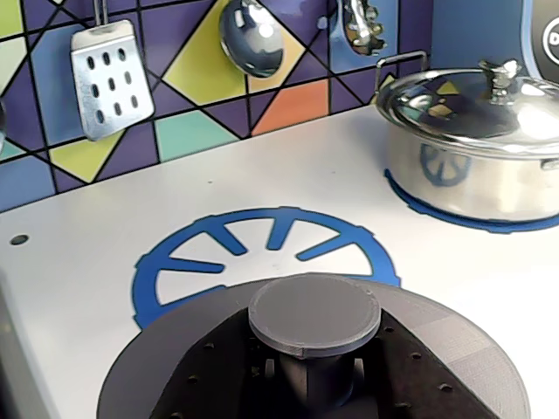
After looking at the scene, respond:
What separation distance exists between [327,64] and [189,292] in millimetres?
183

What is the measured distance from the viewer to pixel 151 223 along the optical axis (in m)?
0.242

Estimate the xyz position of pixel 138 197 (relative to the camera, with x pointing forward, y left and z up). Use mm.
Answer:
(265, 75, 4)

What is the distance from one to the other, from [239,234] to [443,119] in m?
0.096

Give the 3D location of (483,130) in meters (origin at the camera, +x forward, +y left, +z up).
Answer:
(0.223, -0.073, 0.030)

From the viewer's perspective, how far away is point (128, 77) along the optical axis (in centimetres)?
25.1

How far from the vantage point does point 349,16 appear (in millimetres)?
311

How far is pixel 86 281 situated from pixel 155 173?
0.095 m

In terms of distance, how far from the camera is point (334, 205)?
25.2 centimetres

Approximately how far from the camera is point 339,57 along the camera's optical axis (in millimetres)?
332

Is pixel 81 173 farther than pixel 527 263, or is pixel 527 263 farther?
pixel 81 173

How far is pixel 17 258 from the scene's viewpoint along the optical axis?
22.2 centimetres

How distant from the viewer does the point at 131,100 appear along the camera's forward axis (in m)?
0.253

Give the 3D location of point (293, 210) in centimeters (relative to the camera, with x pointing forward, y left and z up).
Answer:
(24.9, 0.2, -0.2)

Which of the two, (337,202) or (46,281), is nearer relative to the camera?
(46,281)

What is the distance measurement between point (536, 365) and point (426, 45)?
0.863ft

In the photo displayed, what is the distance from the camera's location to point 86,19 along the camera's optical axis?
250mm

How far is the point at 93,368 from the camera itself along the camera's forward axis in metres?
0.163

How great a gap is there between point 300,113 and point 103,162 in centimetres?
11.6

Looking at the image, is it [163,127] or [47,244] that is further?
[163,127]

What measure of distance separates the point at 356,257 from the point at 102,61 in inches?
5.46
